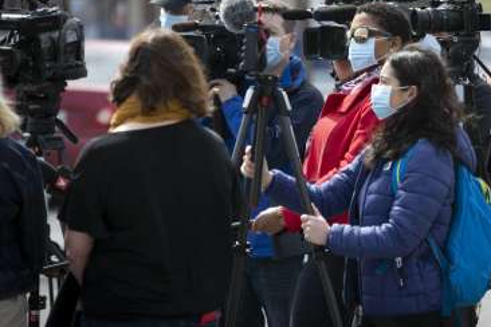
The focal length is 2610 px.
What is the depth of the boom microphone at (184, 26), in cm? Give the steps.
Edges: (171, 28), (198, 25)
Real size across the view ≈ 11.8 cm
Size in pixels = √((198 - 171)² + (28 - 25)²) = 27 px
Distance = focal length × real size / size in pixels = 2610 × 11.8 / 27 = 1140.7 cm
